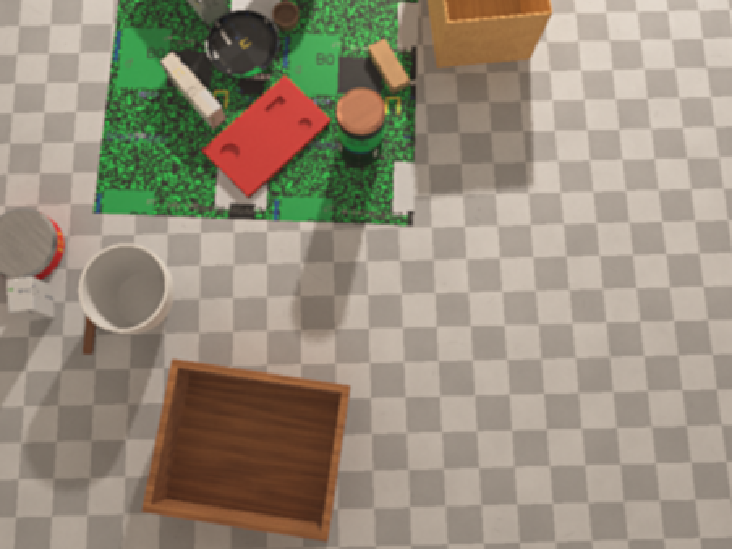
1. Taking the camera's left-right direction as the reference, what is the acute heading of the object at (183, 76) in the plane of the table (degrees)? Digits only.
49
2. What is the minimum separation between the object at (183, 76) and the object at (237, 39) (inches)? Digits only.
1.1
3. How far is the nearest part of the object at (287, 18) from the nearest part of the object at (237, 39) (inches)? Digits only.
0.3
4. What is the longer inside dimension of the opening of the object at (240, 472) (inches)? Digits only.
6.9
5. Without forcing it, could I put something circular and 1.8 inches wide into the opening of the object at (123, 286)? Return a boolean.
True
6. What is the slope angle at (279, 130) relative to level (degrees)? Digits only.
0
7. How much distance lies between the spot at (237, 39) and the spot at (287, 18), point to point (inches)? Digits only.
2.7
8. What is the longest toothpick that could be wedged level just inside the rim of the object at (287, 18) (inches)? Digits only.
1.1
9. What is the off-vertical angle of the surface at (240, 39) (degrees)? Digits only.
90
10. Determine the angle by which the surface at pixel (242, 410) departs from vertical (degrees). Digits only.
90
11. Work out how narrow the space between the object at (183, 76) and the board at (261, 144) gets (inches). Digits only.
0.5
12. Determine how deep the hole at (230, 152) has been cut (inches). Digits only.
0.3
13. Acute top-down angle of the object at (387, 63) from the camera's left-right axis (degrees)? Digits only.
61
